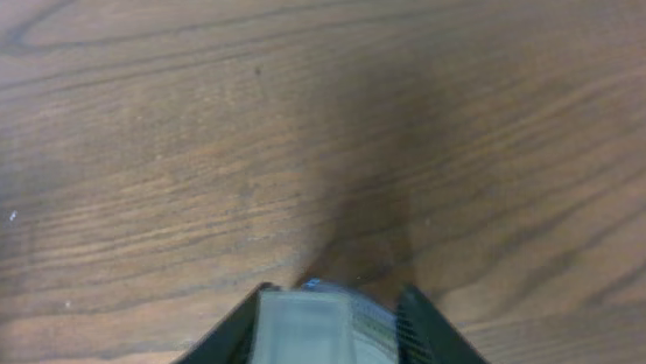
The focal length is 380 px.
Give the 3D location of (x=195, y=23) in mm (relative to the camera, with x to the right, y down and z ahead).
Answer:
(-88, -110, 262)

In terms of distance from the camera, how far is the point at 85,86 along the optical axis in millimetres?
263

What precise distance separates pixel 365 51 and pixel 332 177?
8.5 centimetres

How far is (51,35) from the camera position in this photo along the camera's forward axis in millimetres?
276

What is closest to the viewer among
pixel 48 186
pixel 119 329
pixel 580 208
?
pixel 580 208

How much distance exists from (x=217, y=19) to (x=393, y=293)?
0.699 ft

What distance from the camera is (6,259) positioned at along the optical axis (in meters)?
0.24

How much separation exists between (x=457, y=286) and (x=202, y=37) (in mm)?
227

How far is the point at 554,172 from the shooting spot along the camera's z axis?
20.9 centimetres

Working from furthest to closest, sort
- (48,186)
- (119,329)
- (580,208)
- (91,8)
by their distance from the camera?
(91,8) > (48,186) > (119,329) > (580,208)

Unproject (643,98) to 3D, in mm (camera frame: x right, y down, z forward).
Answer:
(186, -48, 211)

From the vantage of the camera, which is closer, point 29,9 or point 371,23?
point 371,23

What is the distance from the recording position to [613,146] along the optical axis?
20.8cm

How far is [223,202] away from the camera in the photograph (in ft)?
0.76

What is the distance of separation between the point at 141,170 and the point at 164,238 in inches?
1.85

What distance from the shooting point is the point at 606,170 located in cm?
20.6

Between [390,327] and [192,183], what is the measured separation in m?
0.14

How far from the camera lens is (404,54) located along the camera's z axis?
0.775ft

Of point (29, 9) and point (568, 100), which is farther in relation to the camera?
point (29, 9)

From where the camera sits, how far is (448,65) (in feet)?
0.76

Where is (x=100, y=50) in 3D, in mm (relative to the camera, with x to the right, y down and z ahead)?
(-156, -93, 268)

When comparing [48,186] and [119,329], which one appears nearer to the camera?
[119,329]

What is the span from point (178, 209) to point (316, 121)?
100mm
